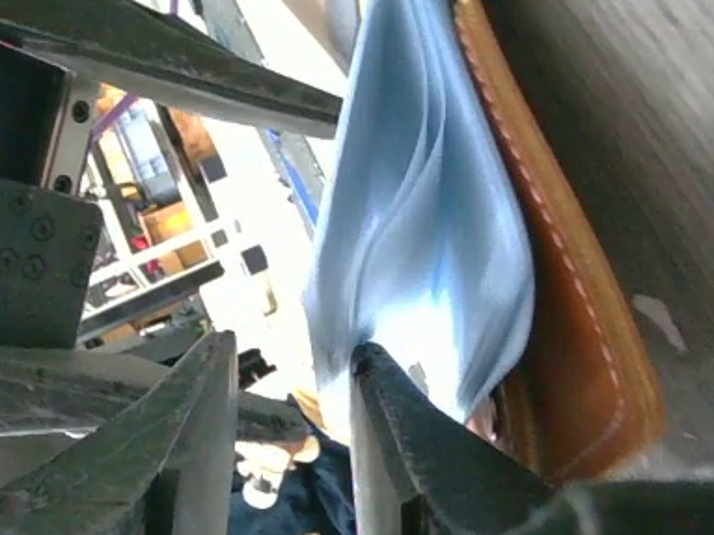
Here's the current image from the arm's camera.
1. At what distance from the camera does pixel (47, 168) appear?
Approximately 19.3 cm.
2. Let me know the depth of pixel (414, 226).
Around 12.8 cm.
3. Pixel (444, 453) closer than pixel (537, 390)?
yes
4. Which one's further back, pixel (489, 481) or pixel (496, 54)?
Pixel (496, 54) is further.
